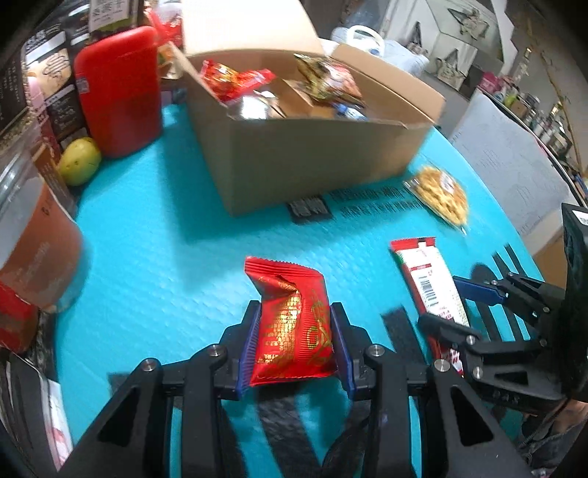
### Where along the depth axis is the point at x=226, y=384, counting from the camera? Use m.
0.064 metres

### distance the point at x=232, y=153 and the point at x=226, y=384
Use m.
0.119 metres

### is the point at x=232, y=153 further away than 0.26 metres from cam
no

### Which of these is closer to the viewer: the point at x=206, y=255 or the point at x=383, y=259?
the point at x=206, y=255

